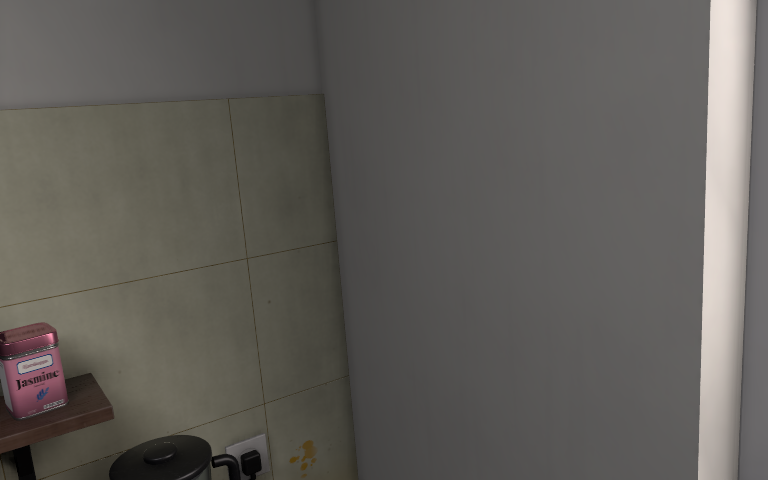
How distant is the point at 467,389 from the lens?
1.04 meters

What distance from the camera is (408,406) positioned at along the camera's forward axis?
1199 mm

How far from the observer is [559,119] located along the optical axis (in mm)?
792

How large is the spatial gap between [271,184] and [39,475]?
63.4cm

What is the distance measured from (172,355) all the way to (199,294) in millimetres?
119

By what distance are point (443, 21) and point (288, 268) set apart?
573 mm

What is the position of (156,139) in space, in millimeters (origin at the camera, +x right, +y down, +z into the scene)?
(-392, -173, 1088)

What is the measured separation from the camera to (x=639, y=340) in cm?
75.0

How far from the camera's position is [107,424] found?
1099mm

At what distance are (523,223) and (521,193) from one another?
0.04 metres

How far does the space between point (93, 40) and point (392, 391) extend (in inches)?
32.17

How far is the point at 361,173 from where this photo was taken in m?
1.20

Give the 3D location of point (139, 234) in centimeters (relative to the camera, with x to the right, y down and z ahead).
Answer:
(-42.2, -0.9, 109.1)

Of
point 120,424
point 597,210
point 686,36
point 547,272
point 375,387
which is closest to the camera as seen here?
point 686,36

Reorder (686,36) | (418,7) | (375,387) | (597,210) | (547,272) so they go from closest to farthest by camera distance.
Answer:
(686,36)
(597,210)
(547,272)
(418,7)
(375,387)

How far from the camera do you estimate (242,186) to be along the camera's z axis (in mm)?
1186

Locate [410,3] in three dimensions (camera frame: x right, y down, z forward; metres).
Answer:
(0.042, -0.371, 0.992)

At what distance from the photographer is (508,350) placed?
3.090 feet

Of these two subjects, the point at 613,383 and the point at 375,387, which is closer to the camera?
the point at 613,383

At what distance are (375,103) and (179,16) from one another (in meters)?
0.37

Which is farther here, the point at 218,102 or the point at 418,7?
the point at 218,102

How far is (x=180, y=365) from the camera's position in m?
1.16

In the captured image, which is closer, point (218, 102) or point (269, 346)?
point (218, 102)
